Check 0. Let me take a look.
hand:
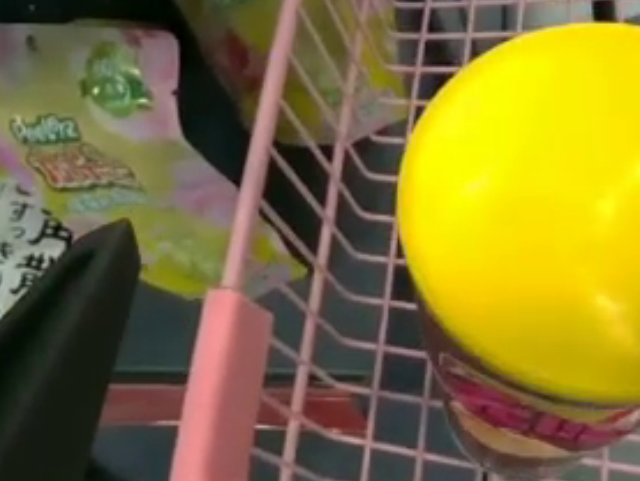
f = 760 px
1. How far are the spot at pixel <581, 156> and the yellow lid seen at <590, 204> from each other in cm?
0.8 cm
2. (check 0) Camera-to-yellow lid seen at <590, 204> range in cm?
11.4 cm
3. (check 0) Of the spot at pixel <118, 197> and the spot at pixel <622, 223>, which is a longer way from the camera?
The spot at pixel <118, 197>
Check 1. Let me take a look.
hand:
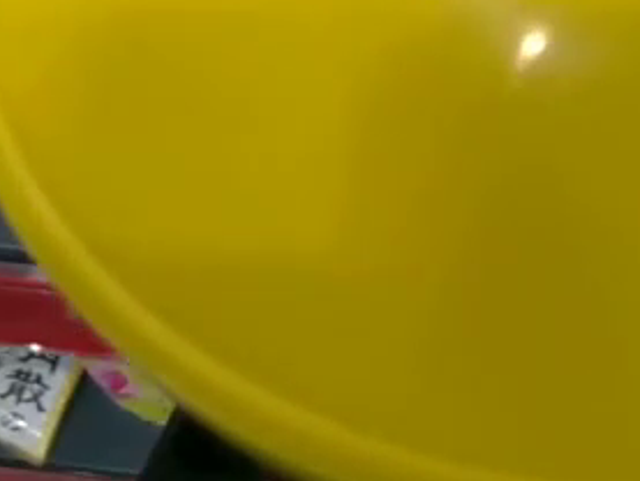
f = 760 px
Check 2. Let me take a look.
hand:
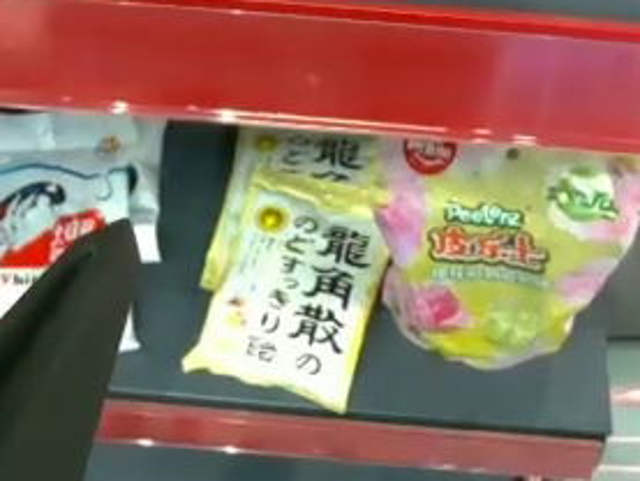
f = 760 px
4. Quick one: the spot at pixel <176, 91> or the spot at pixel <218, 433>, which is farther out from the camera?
The spot at pixel <218, 433>
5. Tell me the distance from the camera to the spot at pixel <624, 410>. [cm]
103.8 cm
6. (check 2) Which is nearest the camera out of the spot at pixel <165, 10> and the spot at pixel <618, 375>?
The spot at pixel <165, 10>
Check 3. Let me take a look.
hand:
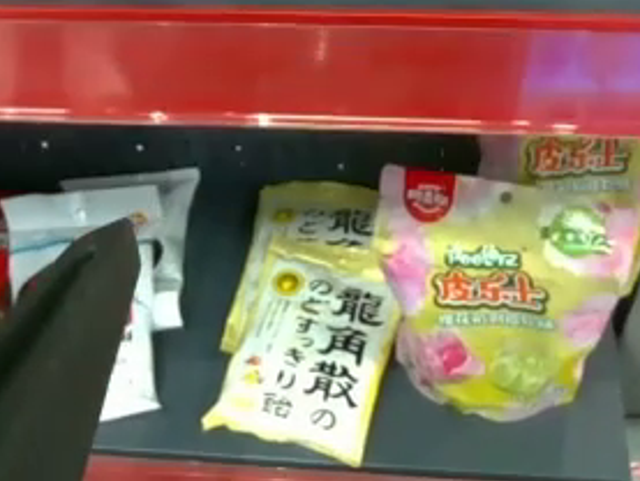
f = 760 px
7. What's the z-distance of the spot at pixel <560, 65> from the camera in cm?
25.0 cm
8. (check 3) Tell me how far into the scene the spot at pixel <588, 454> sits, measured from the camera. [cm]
57.4 cm
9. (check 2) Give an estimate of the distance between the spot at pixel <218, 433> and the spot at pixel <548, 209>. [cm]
31.6 cm
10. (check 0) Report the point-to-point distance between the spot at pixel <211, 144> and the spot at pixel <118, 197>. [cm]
13.6 cm
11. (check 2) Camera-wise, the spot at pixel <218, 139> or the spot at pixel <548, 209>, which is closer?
The spot at pixel <548, 209>
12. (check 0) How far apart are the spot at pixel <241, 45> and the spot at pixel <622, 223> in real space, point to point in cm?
38.1 cm
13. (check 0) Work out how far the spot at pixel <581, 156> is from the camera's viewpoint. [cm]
11.7 cm
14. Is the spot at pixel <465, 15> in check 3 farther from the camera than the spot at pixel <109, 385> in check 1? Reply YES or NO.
NO
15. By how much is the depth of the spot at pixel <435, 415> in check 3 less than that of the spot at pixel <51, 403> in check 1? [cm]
9.6 cm
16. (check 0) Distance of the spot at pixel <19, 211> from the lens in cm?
56.1 cm
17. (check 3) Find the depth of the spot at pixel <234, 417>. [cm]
60.5 cm
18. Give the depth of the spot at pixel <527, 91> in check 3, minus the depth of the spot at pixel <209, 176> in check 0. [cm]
-11.7 cm
